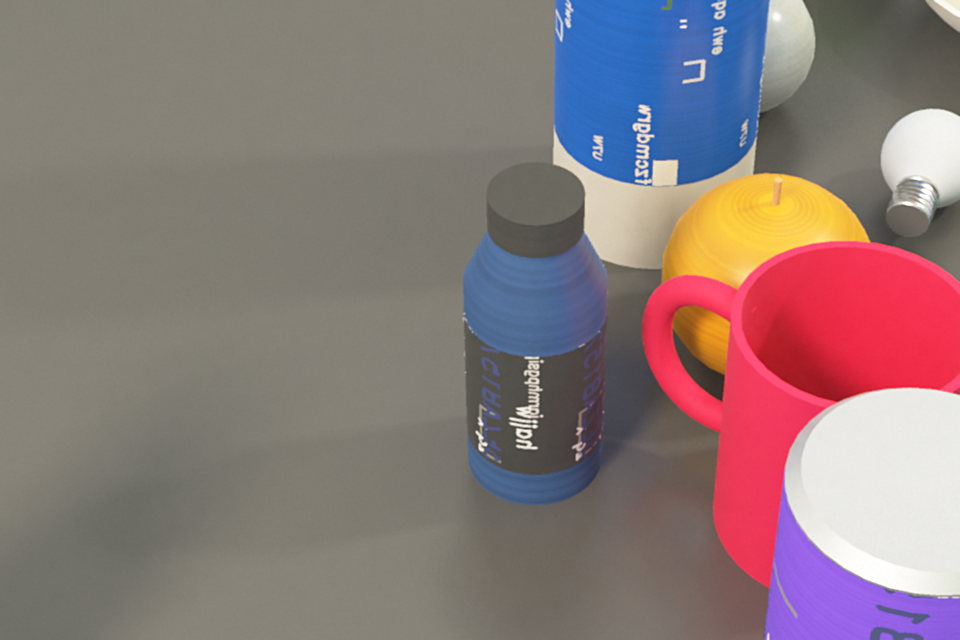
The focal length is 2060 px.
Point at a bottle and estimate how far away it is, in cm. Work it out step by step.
Position in the image: (535, 340)
Edges: (464, 333), (606, 333)
Size in the image = 606 - 464 = 142 px
Physical size ~ 4.5 cm
Distance from the camera = focal length * physical size / size in the image = 2060 * 4.5 / 142 = 65.3 cm
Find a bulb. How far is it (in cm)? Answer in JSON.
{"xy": [921, 169], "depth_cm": 76.8}
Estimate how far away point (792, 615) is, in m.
0.562
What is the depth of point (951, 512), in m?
0.537
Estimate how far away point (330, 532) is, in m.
0.680
